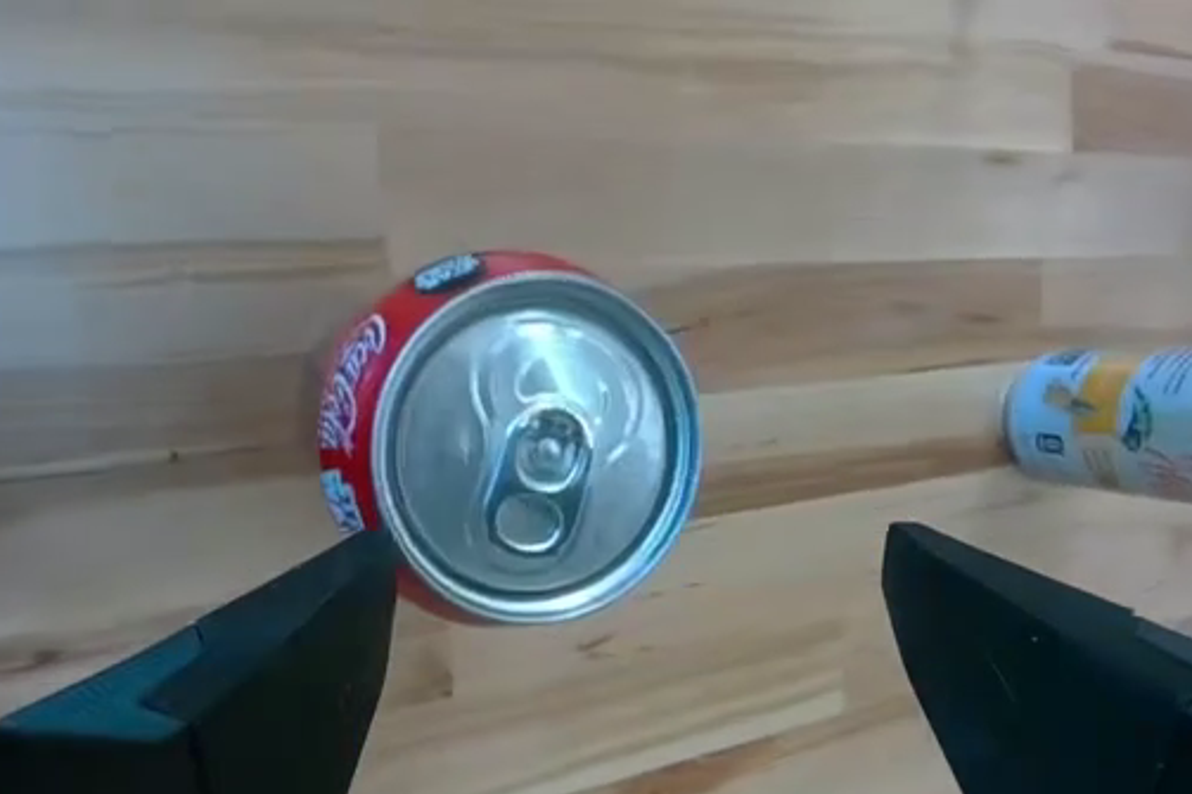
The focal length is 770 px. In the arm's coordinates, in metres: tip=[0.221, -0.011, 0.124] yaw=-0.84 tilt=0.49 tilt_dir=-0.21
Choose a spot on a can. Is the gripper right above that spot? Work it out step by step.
Can: at (1186, 423)
Spot straight below the gripper: (430, 467)
Offset right in the picture ≈ 0.244 m
Offset up in the picture ≈ 0.011 m
Picture right, in the arm's axes = (cos(yaw), sin(yaw)) = (cos(-0.84), sin(-0.84)) = (0.667, -0.745)
Picture up, in the arm's axes = (-sin(yaw), cos(yaw)) = (0.745, 0.667)
Move = offset right × picture right + offset up × picture up = 0.244 × (0.667, -0.745) + 0.011 × (0.745, 0.667) = (0.171, -0.174) m
New position = tip + move = (0.221, -0.011) + (0.171, -0.174) = (0.392, -0.185) m
Length of the move = √(0.171² + (-0.174)²) = 0.244 m
Lined up (within 0.02 m)? 0.244 ≥ 0.02, so no
